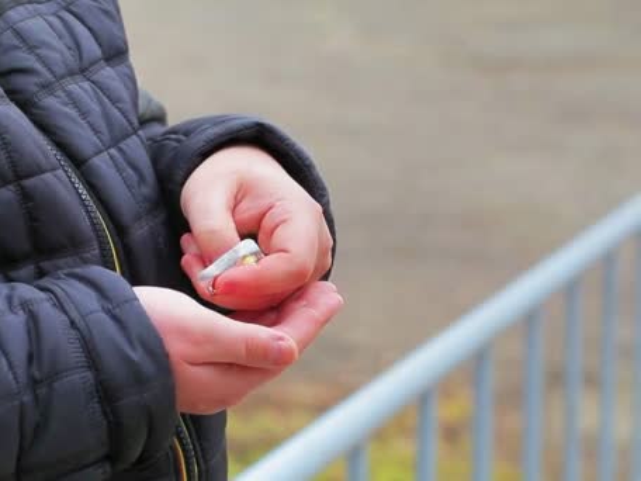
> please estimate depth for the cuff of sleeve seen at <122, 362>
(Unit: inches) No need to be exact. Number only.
46
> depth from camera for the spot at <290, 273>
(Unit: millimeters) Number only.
1257
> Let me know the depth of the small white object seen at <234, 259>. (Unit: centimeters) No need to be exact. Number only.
126
